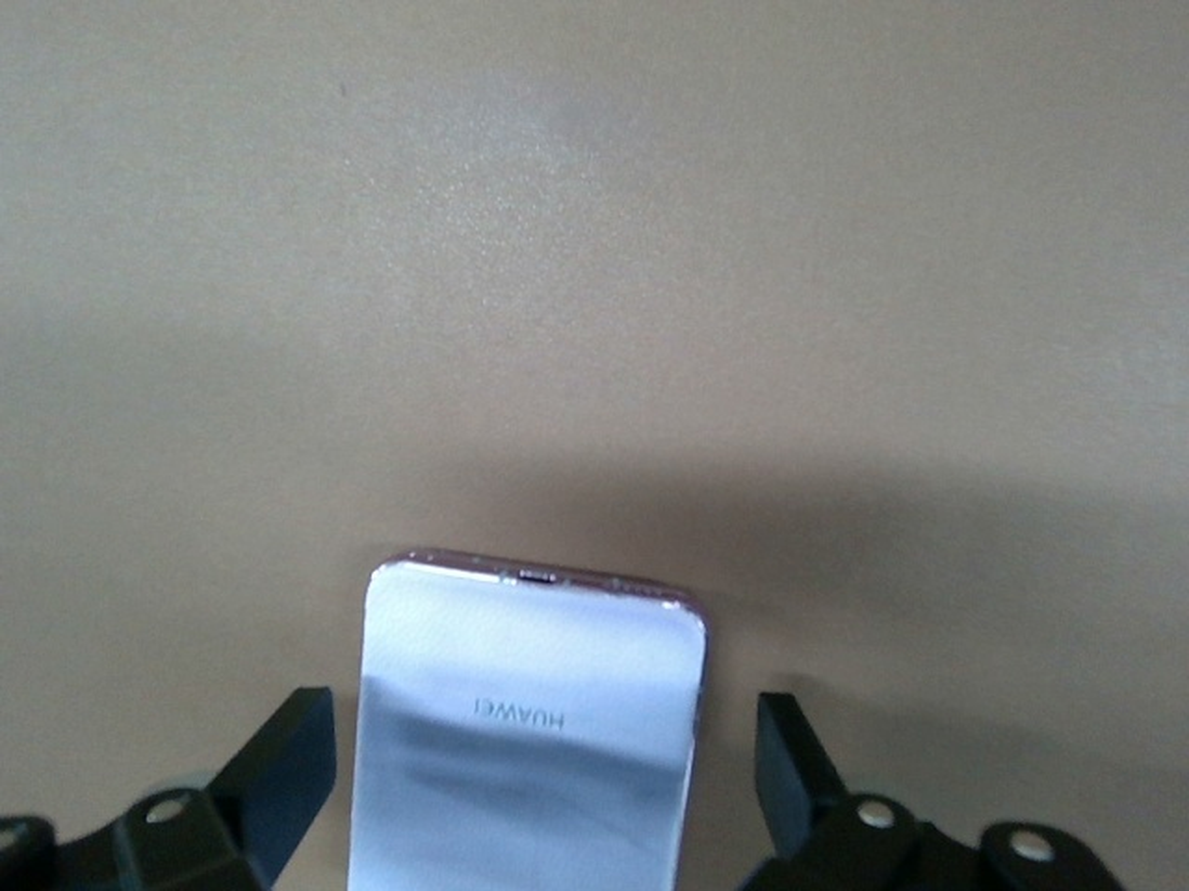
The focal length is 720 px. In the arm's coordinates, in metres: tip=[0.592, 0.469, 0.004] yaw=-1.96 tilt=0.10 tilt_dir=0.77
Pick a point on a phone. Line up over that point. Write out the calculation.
Phone: pixel (530, 734)
Spot straight below the gripper: (551, 709)
Offset right in the image ≈ -0.004 m
Offset up in the image ≈ -0.002 m
Image right, in the arm's axes = (cos(yaw), sin(yaw)) = (cos(-1.96), sin(-1.96)) = (-0.379, -0.925)
Image up, in the arm's axes = (-sin(yaw), cos(yaw)) = (0.925, -0.379)
Move = offset right × image right + offset up × image up = -0.004 × (-0.379, -0.925) + (-0.002) × (0.925, -0.379) = (0.000, 0.004) m
Goal = tip + move = (0.592, 0.469) + (0.000, 0.004) = (0.592, 0.473) m
Distance to move = √(0.000² + 0.004²) = 0.004 m
Lined up to begin with (within 0.02 m)? 0.004 < 0.02, so yes
